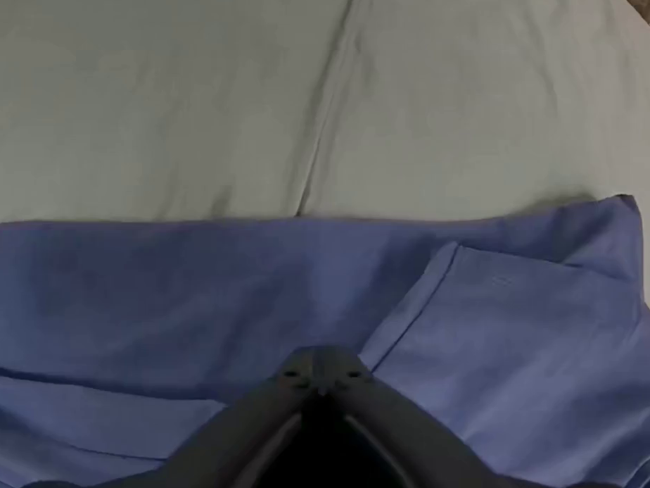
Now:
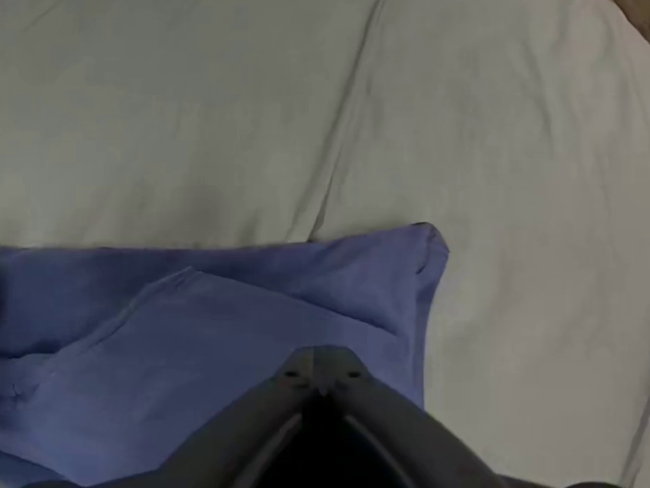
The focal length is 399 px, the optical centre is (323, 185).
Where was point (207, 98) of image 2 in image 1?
[176, 52]
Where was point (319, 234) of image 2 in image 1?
[305, 205]
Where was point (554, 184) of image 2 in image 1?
[559, 158]
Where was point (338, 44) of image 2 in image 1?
out of view
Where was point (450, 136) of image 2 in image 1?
[448, 101]
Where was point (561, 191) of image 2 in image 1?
[567, 166]
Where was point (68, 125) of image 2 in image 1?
[21, 84]
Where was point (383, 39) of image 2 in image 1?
out of view
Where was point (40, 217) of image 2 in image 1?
out of view
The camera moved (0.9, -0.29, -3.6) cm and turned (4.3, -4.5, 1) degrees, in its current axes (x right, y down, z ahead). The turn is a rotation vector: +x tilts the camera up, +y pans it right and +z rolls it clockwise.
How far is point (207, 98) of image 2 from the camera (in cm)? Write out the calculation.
In image 1: (176, 52)
Lens distortion: too large to triangulate
Depth by eye ~ 33.3 cm
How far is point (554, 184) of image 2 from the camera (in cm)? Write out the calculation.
In image 1: (559, 158)
Lens distortion: too large to triangulate
Depth by eye ~ 27.4 cm
